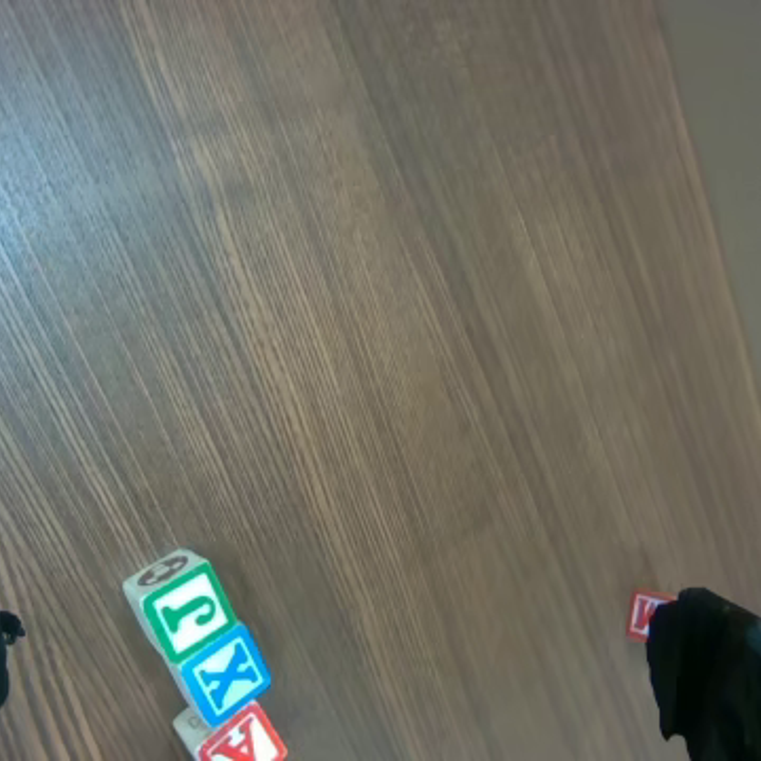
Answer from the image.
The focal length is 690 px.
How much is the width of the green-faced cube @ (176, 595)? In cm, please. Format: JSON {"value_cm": 3.2}
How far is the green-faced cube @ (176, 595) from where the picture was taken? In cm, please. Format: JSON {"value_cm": 25.8}
